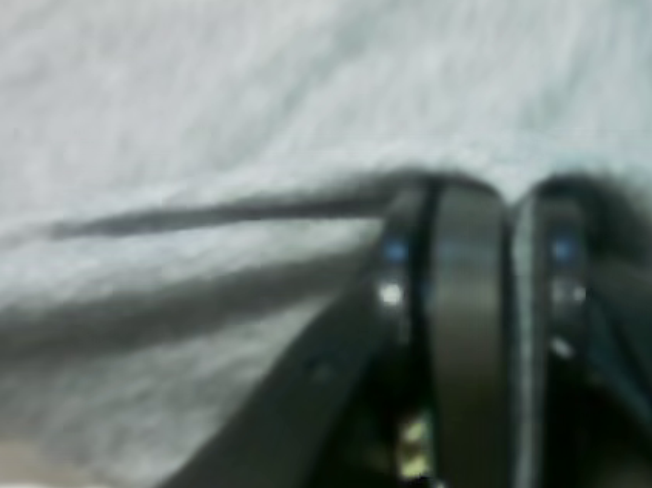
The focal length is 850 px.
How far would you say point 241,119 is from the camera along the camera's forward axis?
22.9cm

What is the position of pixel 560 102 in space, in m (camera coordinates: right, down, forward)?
(0.058, -0.035, 0.204)

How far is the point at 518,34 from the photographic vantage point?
0.696 ft

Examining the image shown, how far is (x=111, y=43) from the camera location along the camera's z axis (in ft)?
0.813

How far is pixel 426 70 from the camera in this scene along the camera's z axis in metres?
0.217

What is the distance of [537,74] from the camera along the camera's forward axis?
0.681 ft

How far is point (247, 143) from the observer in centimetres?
22.7

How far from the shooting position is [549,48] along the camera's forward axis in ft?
0.684

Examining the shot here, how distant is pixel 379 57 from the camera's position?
0.222 meters

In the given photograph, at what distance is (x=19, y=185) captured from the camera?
0.792ft
